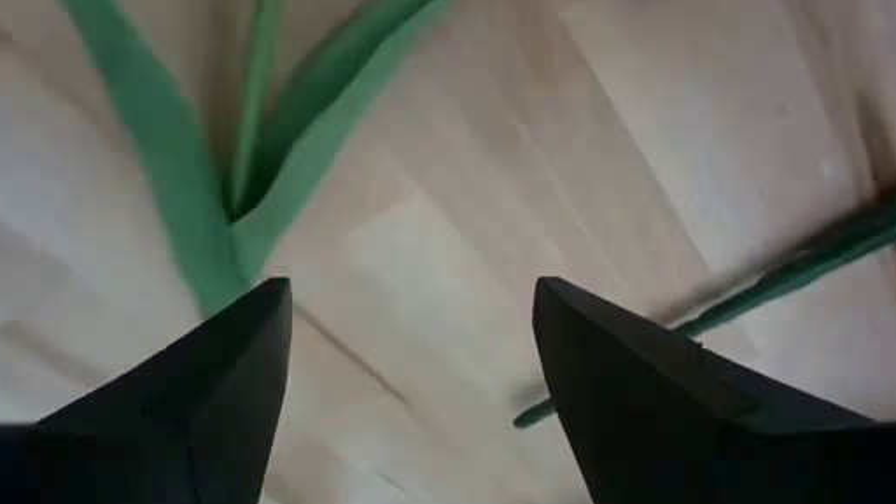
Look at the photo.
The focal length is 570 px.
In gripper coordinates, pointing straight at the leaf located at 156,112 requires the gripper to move up.
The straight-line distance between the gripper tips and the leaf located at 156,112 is 7.4 cm.
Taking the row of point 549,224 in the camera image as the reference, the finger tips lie below it.
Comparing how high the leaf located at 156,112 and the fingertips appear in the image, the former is higher.
